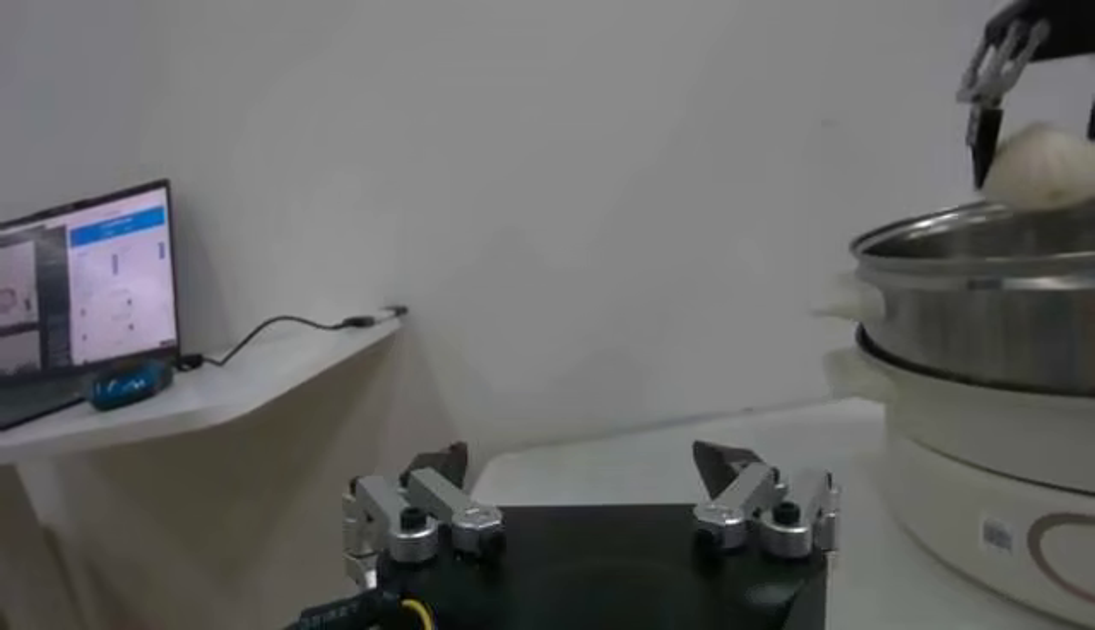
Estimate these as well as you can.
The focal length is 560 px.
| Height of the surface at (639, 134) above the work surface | 35.5 cm |
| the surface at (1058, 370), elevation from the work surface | 16.1 cm |
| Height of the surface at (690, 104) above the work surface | 37.4 cm |
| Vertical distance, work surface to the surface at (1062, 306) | 19.5 cm |
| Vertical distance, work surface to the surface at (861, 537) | 0.0 cm |
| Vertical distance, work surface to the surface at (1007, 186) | 23.7 cm |
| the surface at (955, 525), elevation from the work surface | 4.8 cm |
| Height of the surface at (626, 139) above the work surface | 35.3 cm |
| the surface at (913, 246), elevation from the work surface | 20.0 cm |
